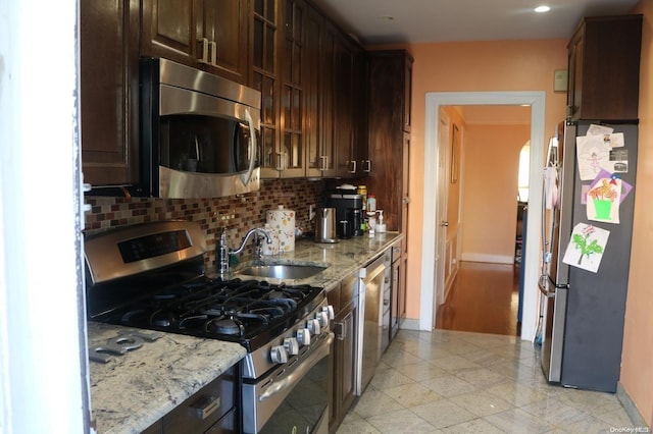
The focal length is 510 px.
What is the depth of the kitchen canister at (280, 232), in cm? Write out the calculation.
Edges: (279, 204), (280, 253)
Physical span ~ 29.4 cm
Apparent span = sqrt((280 - 279)**2 + (253 - 204)**2) = 49 px
Depth = focal length * physical span / apparent span = 510 * 29.4 / 49 = 306.0 cm
